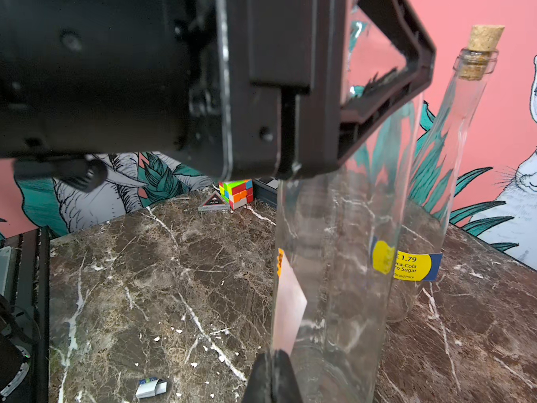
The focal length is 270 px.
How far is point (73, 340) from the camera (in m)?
0.375
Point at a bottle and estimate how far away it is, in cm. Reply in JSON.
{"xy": [442, 142], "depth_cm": 25.8}
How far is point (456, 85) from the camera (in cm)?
23.1
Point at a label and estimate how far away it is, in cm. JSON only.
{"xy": [415, 266], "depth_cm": 31.2}
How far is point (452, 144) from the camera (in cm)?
25.5
